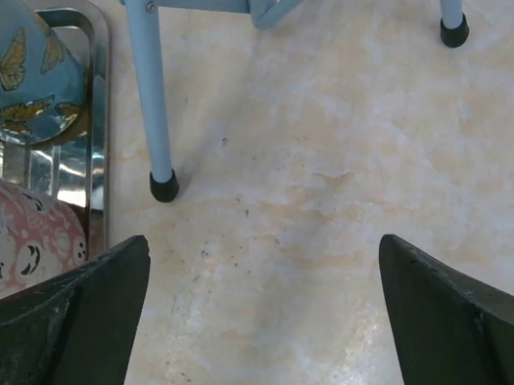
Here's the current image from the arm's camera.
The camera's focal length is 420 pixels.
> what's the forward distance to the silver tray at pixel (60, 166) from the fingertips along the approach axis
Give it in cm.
13.3cm
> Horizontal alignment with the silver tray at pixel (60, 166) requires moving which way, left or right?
left
